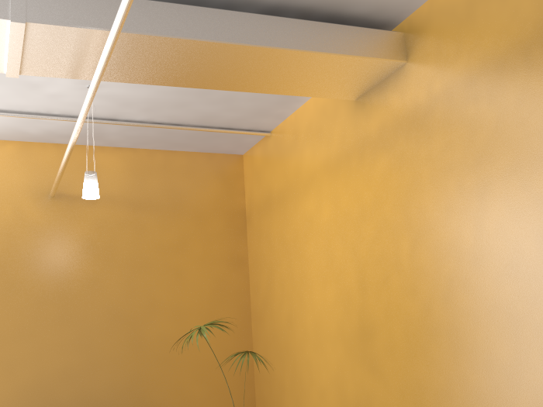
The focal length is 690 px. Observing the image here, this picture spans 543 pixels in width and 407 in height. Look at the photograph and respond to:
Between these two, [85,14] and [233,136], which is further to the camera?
[233,136]

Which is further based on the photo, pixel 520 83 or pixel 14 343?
pixel 14 343

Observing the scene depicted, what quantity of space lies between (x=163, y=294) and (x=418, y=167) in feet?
15.1

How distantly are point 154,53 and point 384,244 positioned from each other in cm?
273

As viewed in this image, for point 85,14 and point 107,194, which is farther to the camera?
point 107,194

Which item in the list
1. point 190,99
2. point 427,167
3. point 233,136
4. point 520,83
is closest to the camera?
point 520,83

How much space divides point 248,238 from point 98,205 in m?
2.14

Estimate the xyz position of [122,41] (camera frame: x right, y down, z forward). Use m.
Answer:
(-1.16, -1.26, 5.43)

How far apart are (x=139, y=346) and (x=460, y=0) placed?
5.98m

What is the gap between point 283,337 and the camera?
8.69 meters

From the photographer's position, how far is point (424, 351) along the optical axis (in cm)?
586

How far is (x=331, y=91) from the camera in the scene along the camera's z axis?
6822 mm

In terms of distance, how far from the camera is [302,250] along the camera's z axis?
27.1ft

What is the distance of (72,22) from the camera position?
16.9 ft

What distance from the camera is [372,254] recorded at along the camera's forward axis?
672cm

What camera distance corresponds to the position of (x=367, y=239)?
6822 millimetres

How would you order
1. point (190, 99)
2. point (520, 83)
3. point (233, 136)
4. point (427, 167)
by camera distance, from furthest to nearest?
point (233, 136), point (190, 99), point (427, 167), point (520, 83)

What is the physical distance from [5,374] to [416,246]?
5382mm

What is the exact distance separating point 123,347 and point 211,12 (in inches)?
199

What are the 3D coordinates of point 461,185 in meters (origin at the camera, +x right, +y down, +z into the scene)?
(1.52, -0.14, 5.47)

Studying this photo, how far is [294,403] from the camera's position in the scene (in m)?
8.33

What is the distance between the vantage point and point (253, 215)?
9.82 m

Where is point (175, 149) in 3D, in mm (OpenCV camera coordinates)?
(-1357, -770, 9830)
